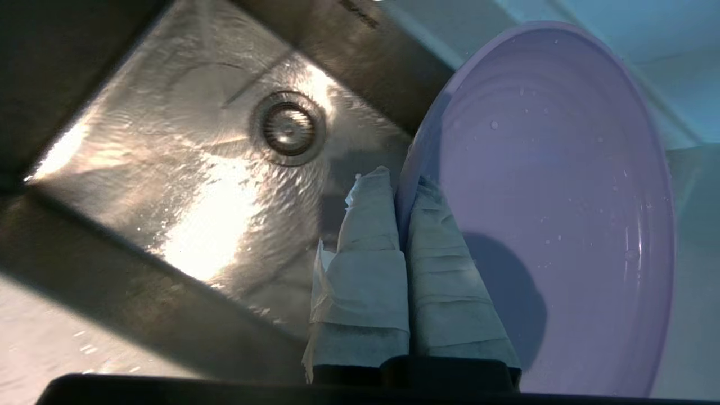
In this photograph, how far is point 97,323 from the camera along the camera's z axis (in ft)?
1.000

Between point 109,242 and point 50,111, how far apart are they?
0.179 m

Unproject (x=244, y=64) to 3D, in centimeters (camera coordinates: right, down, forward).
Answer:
(-18.0, -21.6, 56.0)

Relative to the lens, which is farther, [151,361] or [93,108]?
[93,108]

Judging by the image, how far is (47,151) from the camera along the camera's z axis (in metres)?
0.471

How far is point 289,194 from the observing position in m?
0.575

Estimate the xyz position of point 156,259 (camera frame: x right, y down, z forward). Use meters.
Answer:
(-0.293, 0.080, 0.516)

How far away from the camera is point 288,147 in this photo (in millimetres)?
577

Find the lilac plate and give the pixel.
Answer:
(551, 197)

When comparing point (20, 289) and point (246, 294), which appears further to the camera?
point (246, 294)

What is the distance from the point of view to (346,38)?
1.574ft

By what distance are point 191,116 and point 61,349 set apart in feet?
1.149

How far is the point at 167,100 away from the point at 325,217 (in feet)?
0.957

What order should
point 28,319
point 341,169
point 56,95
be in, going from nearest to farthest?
1. point 28,319
2. point 56,95
3. point 341,169

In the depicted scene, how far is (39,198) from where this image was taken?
47.1cm

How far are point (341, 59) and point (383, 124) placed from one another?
0.132 m

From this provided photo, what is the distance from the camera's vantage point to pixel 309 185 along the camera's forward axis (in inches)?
22.97

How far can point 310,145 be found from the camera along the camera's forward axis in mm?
585
